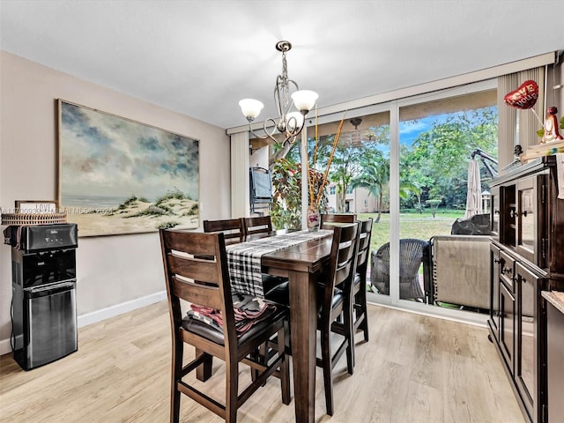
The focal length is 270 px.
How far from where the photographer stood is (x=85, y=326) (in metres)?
2.59

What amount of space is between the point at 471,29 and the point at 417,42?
1.13ft

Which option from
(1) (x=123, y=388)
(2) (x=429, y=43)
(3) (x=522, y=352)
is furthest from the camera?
(2) (x=429, y=43)

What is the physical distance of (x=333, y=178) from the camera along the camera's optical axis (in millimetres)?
3465

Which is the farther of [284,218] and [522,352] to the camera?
[284,218]

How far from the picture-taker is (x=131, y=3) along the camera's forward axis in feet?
5.45

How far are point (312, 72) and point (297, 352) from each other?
235 centimetres

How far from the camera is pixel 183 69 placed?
2.45 meters

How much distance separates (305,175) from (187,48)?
6.68 feet

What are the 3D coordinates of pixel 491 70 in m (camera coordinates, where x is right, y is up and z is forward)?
(1.90, 1.27, 2.44)

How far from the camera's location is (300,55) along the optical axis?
224cm

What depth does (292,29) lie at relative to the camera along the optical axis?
1904mm

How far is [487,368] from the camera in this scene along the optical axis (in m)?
1.86

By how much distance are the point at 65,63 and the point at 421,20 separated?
285 centimetres

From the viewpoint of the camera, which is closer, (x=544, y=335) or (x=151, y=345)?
(x=544, y=335)

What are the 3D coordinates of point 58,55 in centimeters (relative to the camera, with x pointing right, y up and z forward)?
(-182, 128, 219)

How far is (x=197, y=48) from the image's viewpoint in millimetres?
2113

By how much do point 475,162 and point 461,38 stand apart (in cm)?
116

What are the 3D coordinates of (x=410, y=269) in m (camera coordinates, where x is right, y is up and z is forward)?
(1.43, -0.65, 3.00)

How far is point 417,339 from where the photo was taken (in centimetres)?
229

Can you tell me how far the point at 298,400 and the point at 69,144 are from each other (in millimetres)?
2805

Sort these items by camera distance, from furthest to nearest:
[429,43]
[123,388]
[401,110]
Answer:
1. [401,110]
2. [429,43]
3. [123,388]
